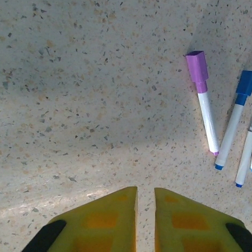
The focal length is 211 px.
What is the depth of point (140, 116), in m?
0.168
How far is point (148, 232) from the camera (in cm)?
20.7
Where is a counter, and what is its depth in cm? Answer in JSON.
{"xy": [77, 100], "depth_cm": 14.1}
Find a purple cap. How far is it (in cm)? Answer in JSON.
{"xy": [197, 67], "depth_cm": 17.2}
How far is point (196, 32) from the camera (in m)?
0.175
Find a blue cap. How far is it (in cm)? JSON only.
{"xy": [247, 82], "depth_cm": 21.0}
